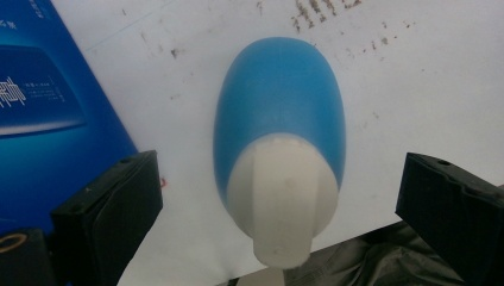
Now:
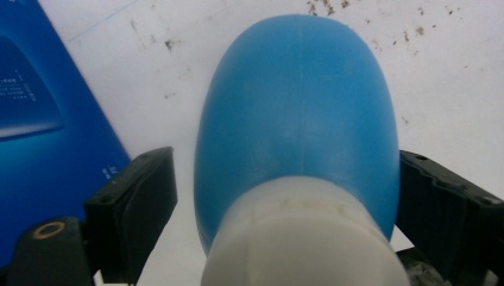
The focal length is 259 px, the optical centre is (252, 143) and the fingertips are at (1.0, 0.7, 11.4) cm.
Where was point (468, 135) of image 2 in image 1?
[428, 127]
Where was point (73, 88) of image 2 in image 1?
[91, 91]
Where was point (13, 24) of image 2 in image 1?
[43, 37]
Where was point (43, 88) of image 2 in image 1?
[69, 91]
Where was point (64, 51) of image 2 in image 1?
[82, 59]
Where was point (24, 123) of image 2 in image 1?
[56, 119]
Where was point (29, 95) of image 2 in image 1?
[59, 97]
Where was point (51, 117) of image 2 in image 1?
[76, 115]
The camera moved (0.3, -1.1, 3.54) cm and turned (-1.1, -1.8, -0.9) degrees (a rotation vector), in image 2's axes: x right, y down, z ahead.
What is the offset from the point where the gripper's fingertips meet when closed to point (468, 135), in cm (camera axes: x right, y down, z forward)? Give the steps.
Same point in image 1: (428, 127)
Lens distortion: small
Without the rotation = (428, 127) rotated by (1.1, 1.8, 0.9) degrees = (441, 124)
Parallax in x = 441 - 468 = -27 px
Pixels from centre = 441 - 252 = 189 px
Depth = (focal length * move right - pixels from centre * move ahead) / parallax = (259 * 0.3 - 189 * 3.54) / (-27) = (77.7 - 669.06) / (-27) = -591.36 / (-27) = 21.9 cm
Right of the camera: about 18.6 cm
Down from the camera: about -0.7 cm
From the fingertips = (right, down, depth) - fingertips = (18.6, -0.7, 21.9) - (1.0, 0.7, 11.4) = (17.6, -1.4, 10.5) cm
Between the fingers? no
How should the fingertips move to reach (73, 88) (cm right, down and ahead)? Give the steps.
Same point in image 1: (91, 91)
Lens distortion: small
Without the rotation = (91, 91) rotated by (1.1, 1.8, 0.9) degrees = (102, 84)
Parallax in x = 102 - 73 = 29 px
Pixels from centre = 102 - 252 = -150 px
Depth = (focal length * move right - pixels from centre * move ahead) / parallax = (259 * 0.3 - (-150) * 3.54) / 29 = (77.7 - (-531)) / 29 = 608.7 / 29 = 21.0 cm
Right of the camera: about -14.7 cm
Down from the camera: about -4.5 cm
From the fingertips = (right, down, depth) - fingertips = (-14.7, -4.5, 21.0) - (1.0, 0.7, 11.4) = (-15.7, -5.2, 9.6) cm
Between the fingers? no
